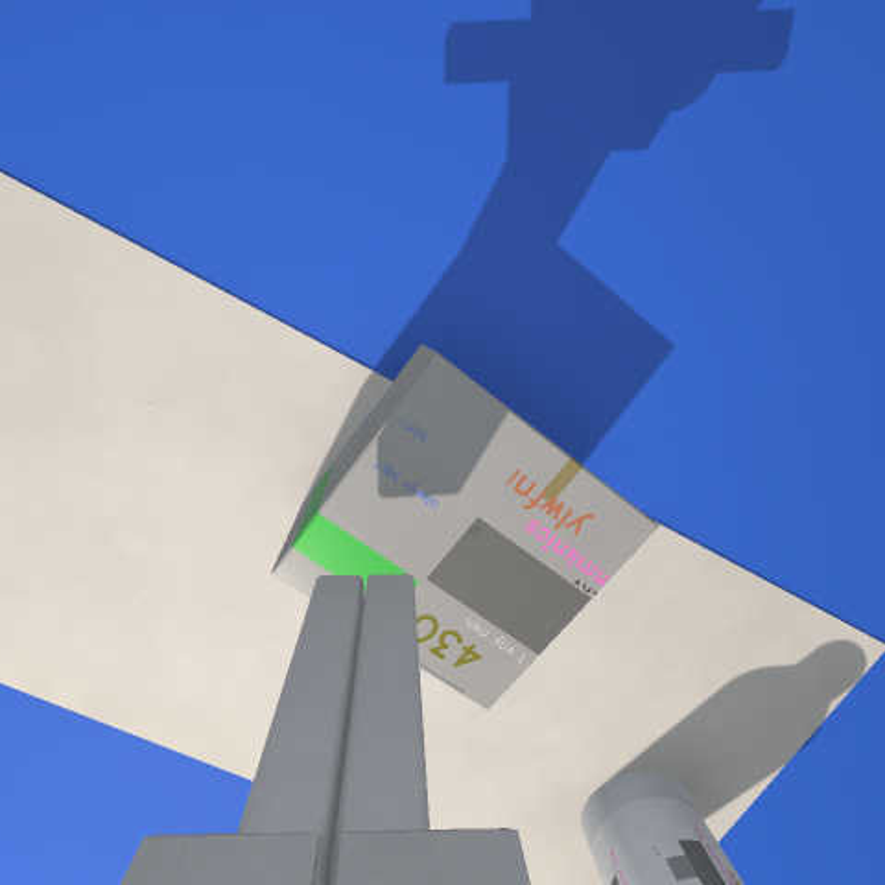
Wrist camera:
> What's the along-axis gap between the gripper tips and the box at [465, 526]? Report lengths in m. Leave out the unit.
0.034
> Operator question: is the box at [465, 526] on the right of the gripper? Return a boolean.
True
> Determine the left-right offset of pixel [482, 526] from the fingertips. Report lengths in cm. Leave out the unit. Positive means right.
3.6
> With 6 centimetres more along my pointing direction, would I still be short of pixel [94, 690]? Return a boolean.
True
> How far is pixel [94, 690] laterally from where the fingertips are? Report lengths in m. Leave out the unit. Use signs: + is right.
-0.147
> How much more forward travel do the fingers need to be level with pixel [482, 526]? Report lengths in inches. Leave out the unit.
1.3
